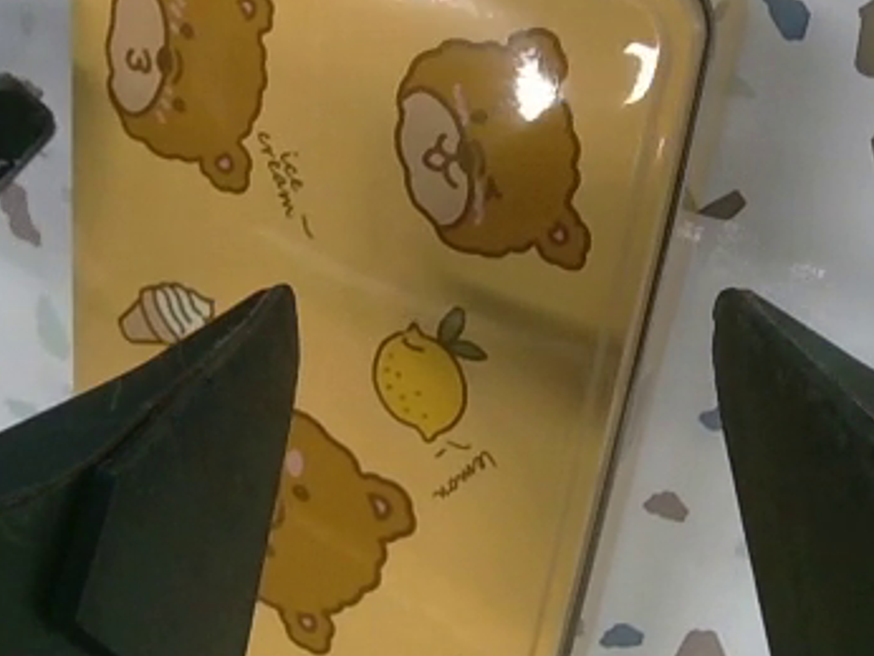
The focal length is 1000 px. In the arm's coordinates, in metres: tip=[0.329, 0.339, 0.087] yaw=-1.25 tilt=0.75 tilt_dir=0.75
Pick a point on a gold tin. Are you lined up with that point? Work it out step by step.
Gold tin: at (443, 304)
Going straight down, the gripper lands at: (542, 282)
Gap right in the picture ≈ -0.018 m
Gap up in the picture ≈ -0.007 m
Picture right, in the arm's axes = (cos(yaw), sin(yaw)) = (cos(-1.25), sin(-1.25)) = (0.315, -0.949)
Picture up, in the arm's axes = (-sin(yaw), cos(yaw)) = (0.949, 0.315)
Move = gap right * picture right + gap up * picture up = -0.018 * (0.315, -0.949) + (-0.007) * (0.949, 0.315) = (-0.012, 0.015) m
New position = tip + move = (0.329, 0.339) + (-0.012, 0.015) = (0.317, 0.354) m
Length of the move = sqrt((-0.012)^2 + 0.015^2) = 0.019 m
Lined up (within 0.02 m)? 0.019 < 0.02, so yes
